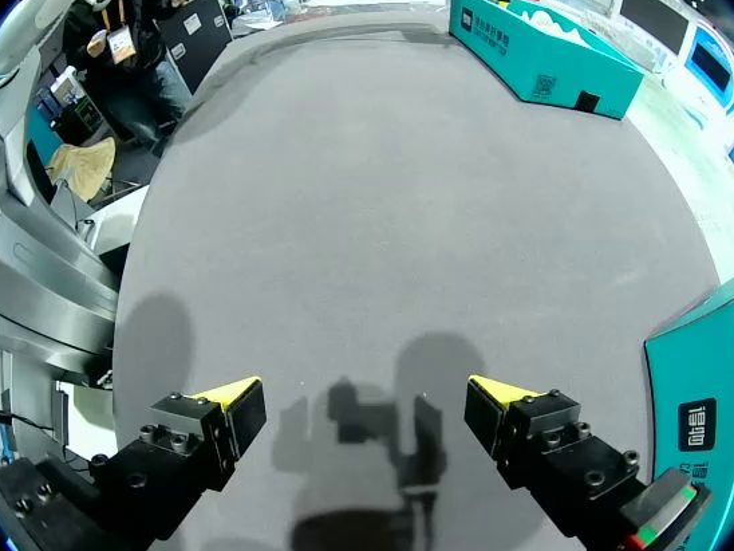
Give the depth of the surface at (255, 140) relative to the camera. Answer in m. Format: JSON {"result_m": 0.347}
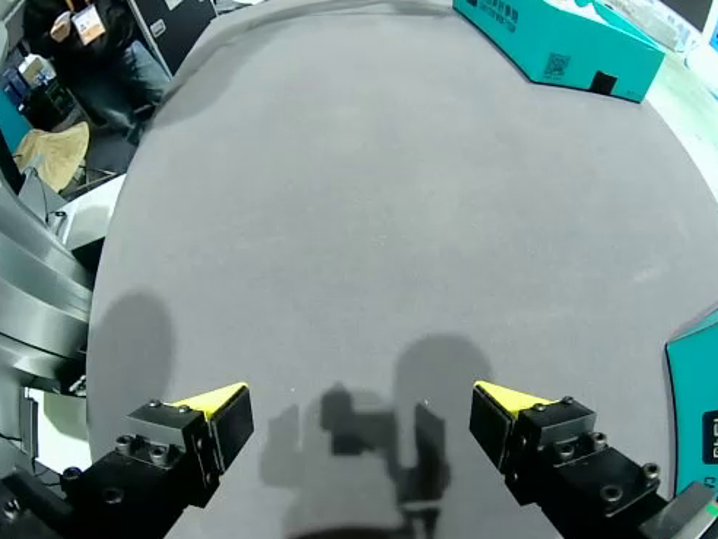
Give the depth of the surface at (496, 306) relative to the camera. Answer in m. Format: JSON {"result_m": 0.230}
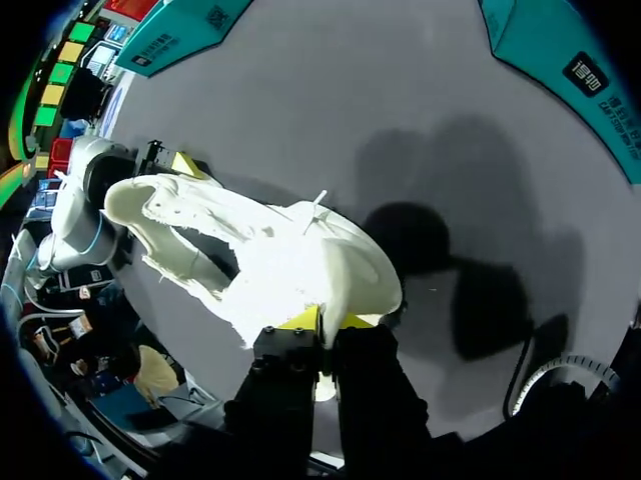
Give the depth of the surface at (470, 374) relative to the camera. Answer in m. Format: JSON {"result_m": 0.143}
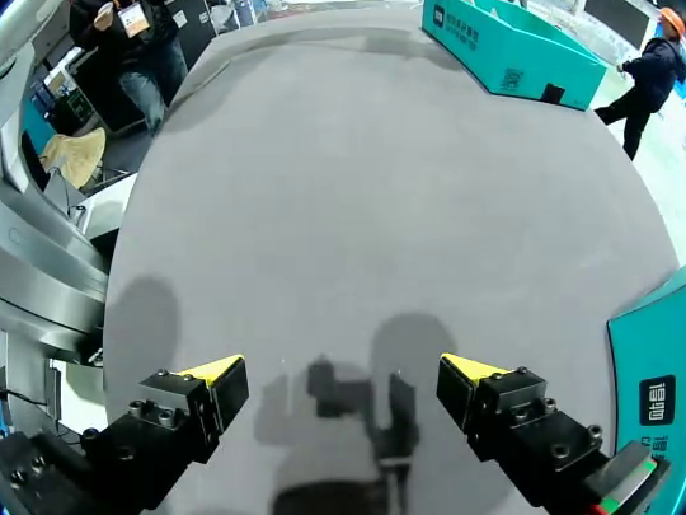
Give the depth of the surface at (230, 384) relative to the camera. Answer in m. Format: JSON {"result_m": 0.087}
